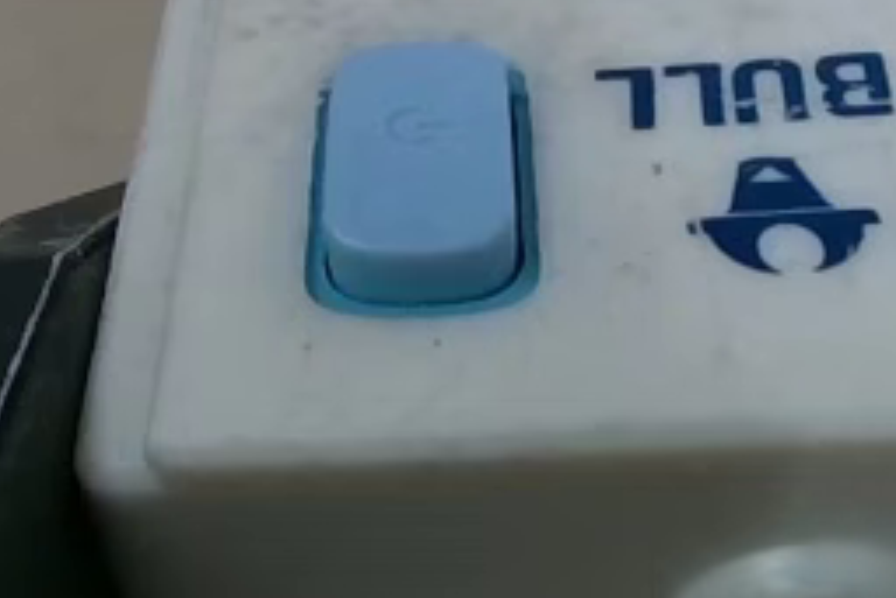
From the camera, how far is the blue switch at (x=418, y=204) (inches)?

2.8

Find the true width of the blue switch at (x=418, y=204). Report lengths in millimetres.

11

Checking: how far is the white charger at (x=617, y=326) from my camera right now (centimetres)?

7.0

